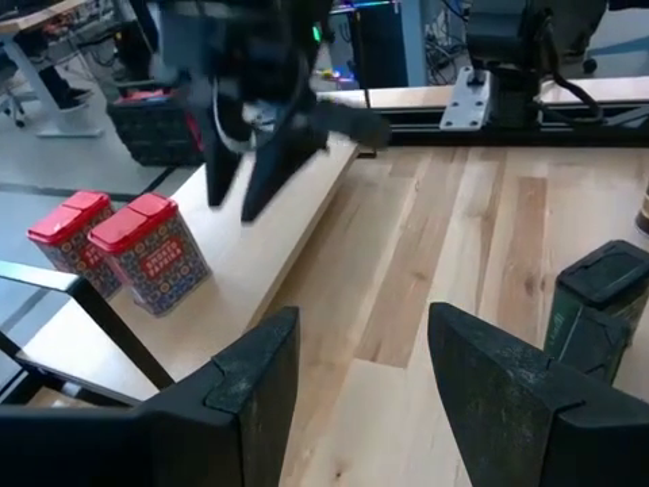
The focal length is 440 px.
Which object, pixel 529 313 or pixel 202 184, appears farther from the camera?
pixel 202 184

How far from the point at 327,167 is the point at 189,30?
276mm

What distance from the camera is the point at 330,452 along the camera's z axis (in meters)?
0.301

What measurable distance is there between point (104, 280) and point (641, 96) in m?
0.631

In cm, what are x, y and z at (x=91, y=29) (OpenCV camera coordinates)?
(-167.7, -153.9, 310.5)

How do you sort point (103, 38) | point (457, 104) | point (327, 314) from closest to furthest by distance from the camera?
point (327, 314) < point (457, 104) < point (103, 38)

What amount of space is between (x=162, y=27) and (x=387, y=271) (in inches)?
10.81

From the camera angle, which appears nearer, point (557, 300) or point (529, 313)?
point (557, 300)

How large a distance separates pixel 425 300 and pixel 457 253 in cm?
6.5

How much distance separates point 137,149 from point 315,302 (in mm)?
2595

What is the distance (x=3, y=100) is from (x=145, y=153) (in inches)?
92.46

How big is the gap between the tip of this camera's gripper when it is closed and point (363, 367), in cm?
25.1

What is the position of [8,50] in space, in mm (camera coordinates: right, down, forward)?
(-2183, -1331, 2974)

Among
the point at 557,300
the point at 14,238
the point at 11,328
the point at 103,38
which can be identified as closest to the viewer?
the point at 557,300

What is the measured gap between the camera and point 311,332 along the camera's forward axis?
384 millimetres

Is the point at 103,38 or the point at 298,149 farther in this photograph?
the point at 103,38

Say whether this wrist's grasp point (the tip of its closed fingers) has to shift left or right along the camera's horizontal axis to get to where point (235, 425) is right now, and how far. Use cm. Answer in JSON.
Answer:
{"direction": "left", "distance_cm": 2.0}

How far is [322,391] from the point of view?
0.337 metres

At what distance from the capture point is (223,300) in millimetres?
370

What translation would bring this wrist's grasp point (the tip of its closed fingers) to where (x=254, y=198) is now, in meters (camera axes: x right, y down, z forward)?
(-0.057, -0.051, 0.194)

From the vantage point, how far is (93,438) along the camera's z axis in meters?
0.034

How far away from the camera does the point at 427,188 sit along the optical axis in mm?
504

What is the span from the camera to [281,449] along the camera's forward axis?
85mm

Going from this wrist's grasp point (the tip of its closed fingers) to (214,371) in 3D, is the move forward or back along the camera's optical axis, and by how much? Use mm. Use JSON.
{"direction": "back", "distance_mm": 40}

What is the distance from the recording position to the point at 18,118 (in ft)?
12.174

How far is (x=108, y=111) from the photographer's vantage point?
2.552 meters

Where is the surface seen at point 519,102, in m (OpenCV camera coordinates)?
(0.220, -0.159, 0.494)
